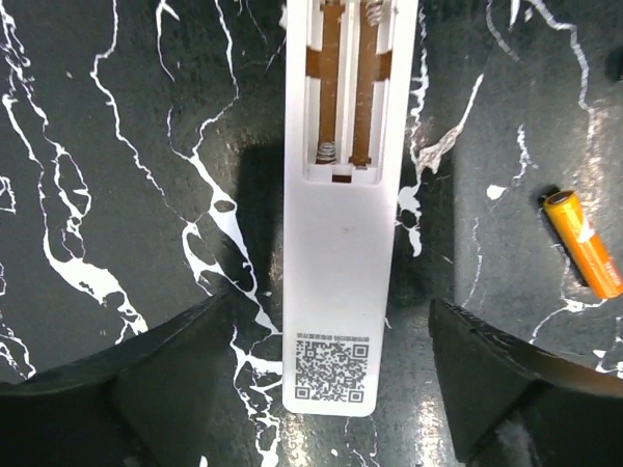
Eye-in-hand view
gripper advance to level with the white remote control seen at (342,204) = 1 centimeter
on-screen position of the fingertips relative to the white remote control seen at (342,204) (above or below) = below
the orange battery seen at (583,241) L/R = right
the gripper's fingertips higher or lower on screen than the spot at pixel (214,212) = lower
